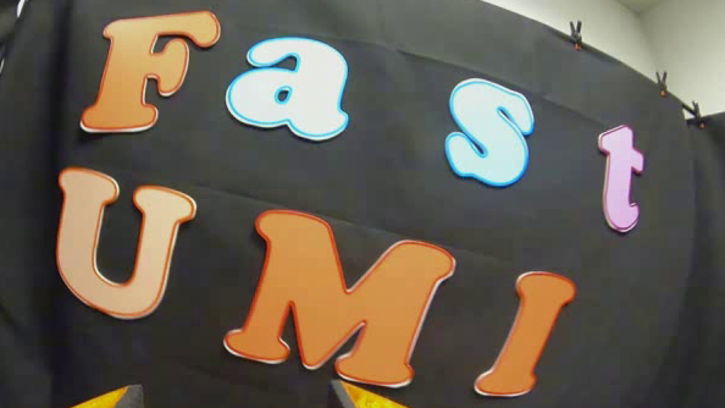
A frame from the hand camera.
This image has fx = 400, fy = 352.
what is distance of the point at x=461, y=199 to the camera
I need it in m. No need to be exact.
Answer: 0.71 meters.
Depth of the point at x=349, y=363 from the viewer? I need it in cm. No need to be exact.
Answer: 65 centimeters.
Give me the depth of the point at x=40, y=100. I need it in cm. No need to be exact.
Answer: 65 centimeters.
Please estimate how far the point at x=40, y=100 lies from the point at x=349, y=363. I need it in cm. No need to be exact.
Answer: 94 centimeters.
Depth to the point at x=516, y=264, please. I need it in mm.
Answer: 704 millimeters.
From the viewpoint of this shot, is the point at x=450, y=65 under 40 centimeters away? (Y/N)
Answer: N.
